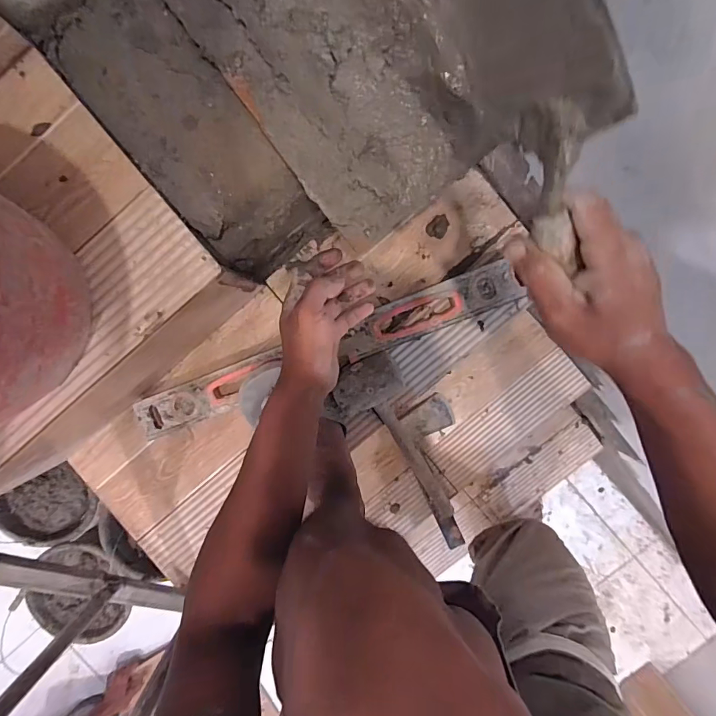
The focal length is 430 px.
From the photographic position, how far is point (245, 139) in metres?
0.40

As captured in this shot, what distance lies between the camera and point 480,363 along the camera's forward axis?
2.752ft

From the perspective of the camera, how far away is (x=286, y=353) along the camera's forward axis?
0.41 meters

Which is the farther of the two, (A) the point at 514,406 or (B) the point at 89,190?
(A) the point at 514,406

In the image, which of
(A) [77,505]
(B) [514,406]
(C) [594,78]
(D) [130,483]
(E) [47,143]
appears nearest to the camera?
(C) [594,78]

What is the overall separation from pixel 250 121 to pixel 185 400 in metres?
0.37

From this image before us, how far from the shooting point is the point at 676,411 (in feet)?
0.98

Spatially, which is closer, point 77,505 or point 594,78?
point 594,78

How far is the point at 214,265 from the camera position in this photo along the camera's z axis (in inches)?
15.25

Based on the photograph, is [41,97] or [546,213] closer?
[546,213]

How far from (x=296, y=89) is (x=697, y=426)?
0.41m

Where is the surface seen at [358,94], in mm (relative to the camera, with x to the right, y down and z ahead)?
(0, -235, 378)

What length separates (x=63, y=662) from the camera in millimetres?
1365

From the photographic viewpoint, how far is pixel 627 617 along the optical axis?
1.40 metres

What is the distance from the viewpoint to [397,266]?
0.60 m

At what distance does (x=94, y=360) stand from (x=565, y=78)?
0.42m

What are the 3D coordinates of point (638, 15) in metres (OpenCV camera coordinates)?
(0.175, -0.216, 0.278)

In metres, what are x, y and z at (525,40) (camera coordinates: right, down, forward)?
(0.093, -0.178, 0.243)

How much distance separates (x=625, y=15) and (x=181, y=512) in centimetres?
71.4

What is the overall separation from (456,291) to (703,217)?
0.27 metres

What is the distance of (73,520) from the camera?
3.633ft

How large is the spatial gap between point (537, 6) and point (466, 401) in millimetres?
691

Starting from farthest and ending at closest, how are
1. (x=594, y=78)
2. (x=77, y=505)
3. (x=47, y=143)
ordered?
1. (x=77, y=505)
2. (x=47, y=143)
3. (x=594, y=78)
